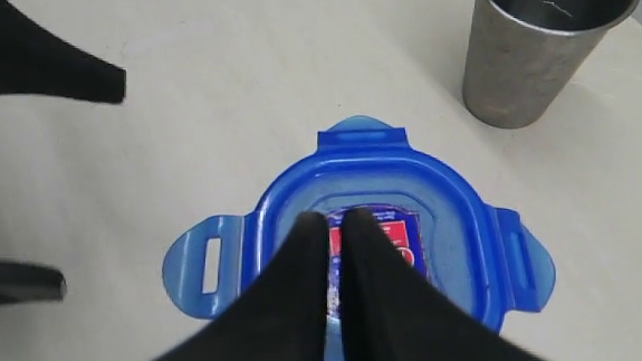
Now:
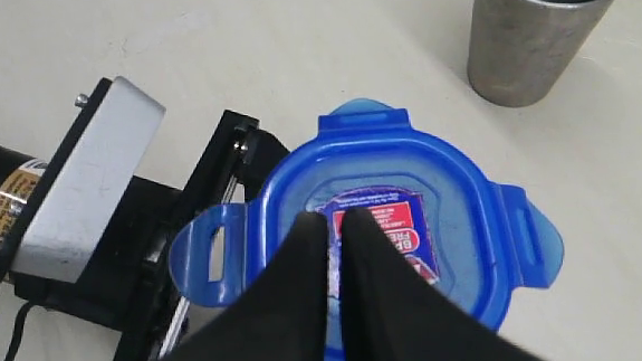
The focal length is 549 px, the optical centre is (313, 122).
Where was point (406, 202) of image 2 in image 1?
[403, 221]
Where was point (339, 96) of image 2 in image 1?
[336, 111]
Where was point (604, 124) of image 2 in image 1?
[595, 150]
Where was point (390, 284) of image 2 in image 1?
on the gripper
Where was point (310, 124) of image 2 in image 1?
[307, 139]
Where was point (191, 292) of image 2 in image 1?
[185, 303]
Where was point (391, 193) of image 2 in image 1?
[387, 212]
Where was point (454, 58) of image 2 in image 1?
[450, 78]
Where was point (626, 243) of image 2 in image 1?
[613, 268]
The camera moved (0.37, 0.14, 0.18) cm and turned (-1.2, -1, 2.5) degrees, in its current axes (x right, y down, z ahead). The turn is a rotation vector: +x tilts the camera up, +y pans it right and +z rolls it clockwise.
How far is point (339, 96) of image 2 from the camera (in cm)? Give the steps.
Same point in image 1: (336, 111)
Lens distortion: small
With the camera's turn undone = (336, 111) rotated by (1.2, 1, -2.5) degrees = (345, 98)
Parallax in x = 345 - 339 = 6 px, too small to triangulate
Depth ≈ 42.6 cm
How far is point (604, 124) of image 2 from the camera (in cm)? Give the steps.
Same point in image 1: (595, 150)
Lens distortion: small
With the camera's turn undone = (595, 150) rotated by (1.2, 1, -2.5) degrees = (608, 126)
Parallax in x = 608 - 604 = 4 px, too small to triangulate
Depth ≈ 39.7 cm
